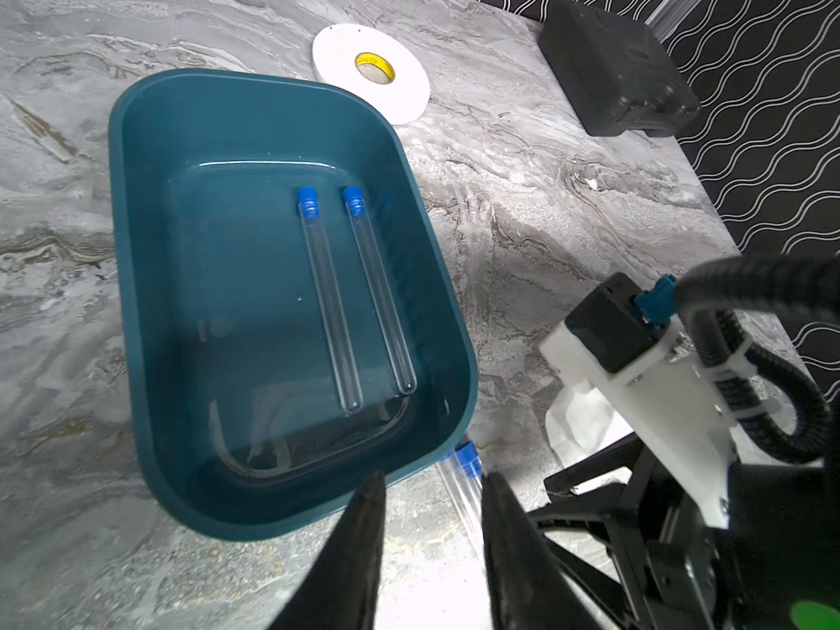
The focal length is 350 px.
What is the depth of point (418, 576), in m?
0.219
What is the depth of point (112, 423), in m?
0.185
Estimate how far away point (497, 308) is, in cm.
32.5
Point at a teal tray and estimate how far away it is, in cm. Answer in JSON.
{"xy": [121, 218], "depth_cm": 16.3}
